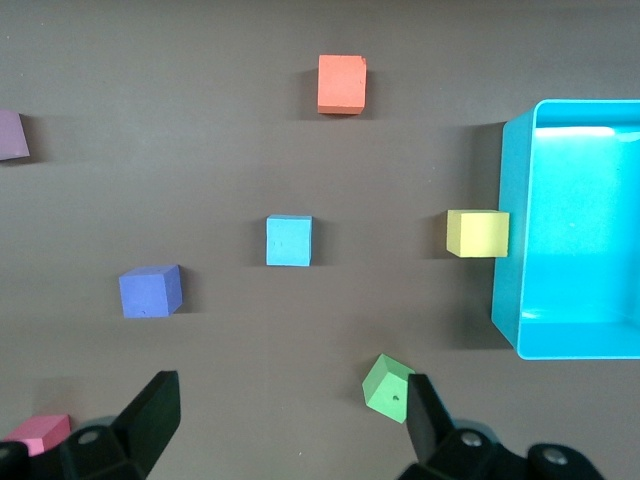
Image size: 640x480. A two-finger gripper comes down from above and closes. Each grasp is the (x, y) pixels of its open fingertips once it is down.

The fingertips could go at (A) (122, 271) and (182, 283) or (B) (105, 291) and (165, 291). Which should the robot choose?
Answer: A

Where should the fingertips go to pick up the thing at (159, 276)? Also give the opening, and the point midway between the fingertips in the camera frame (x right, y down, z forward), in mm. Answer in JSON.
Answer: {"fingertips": [[148, 260], [164, 318]], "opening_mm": 86, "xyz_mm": [-237, 69, 551]}

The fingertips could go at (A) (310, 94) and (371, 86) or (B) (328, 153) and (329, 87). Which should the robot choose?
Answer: A

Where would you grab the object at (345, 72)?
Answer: [[310, 87], [370, 88]]

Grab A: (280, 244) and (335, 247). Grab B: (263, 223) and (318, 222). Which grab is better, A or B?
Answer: B

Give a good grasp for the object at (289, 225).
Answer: [[263, 237], [318, 238]]

